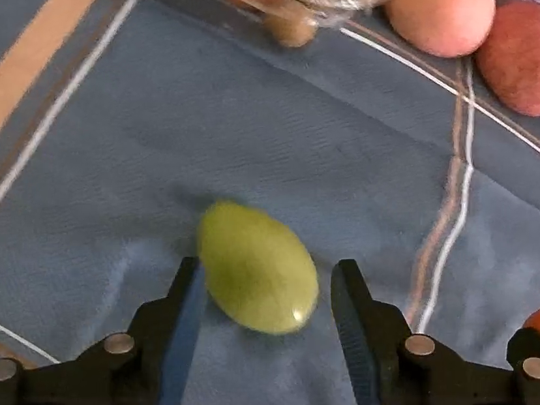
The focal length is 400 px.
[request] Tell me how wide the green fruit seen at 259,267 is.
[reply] about 0.051 metres
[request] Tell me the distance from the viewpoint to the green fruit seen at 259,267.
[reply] about 0.138 metres
